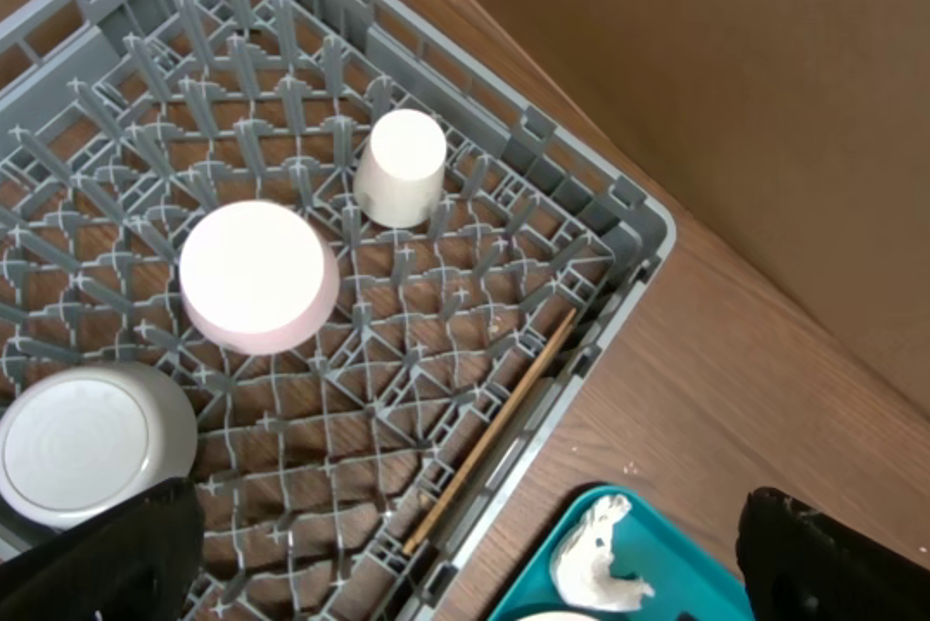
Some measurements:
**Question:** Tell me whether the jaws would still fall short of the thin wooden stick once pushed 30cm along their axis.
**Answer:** yes

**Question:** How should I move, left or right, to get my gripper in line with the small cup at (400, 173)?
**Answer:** left

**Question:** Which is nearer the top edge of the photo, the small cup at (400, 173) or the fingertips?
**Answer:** the small cup at (400, 173)

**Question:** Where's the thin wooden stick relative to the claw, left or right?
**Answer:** right

